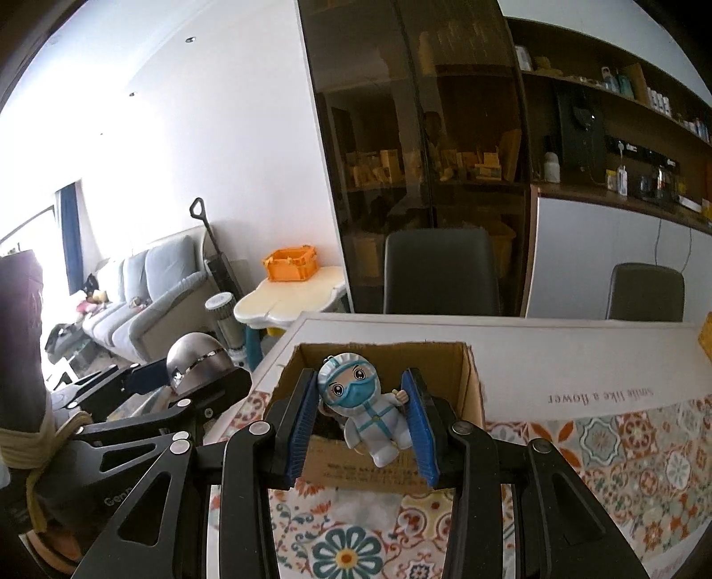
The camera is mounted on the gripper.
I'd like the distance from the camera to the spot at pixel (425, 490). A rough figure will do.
0.29 m
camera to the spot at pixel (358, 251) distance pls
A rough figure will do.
1.33 m
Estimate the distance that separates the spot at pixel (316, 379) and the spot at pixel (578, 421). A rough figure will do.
0.46 m
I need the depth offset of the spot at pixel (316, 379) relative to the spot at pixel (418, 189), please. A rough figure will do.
-0.97 m
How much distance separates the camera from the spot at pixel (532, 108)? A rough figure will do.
0.87 m
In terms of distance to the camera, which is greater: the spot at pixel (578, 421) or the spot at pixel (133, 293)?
the spot at pixel (133, 293)
